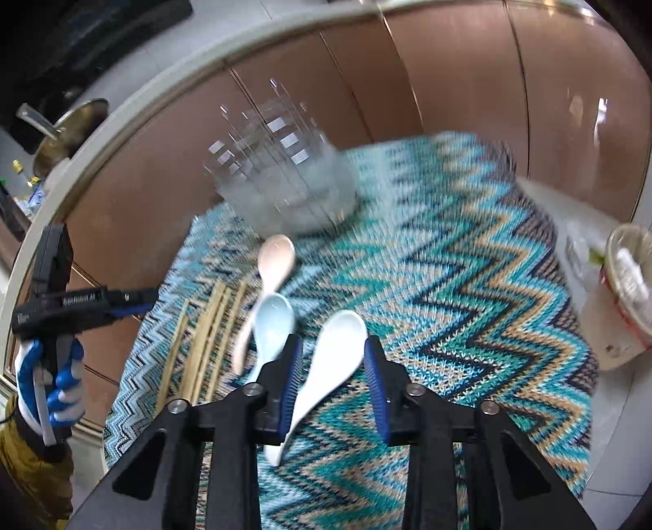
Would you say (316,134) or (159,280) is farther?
(159,280)

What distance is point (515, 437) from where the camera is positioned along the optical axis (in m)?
0.049

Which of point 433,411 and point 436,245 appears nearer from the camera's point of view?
point 433,411

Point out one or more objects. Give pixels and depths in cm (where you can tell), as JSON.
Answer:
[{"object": "paper cup", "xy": [624, 294]}, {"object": "white spoon", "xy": [334, 351], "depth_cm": 17.8}, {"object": "chopsticks", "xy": [208, 326], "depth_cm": 26.9}, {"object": "pink spoon", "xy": [275, 261], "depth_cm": 26.2}, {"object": "blue spoon", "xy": [271, 326], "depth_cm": 21.5}]

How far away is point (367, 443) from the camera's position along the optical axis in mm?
136

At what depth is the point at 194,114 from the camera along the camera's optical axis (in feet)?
1.320

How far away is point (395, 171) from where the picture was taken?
0.297 m

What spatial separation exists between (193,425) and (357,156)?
0.388m

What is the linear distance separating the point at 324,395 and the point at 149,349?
0.326 metres

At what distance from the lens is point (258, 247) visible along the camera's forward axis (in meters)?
0.323

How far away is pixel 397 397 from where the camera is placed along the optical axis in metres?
0.077

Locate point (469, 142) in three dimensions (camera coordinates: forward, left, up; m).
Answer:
(0.274, -0.190, 0.187)

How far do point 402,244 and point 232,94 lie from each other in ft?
1.741

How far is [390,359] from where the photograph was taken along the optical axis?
0.540 ft

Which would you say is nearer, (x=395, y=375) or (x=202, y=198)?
(x=395, y=375)

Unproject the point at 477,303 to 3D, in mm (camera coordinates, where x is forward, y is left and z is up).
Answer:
(159, -105, -18)

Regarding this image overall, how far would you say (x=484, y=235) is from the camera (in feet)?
0.616

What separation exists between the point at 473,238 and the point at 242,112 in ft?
1.830
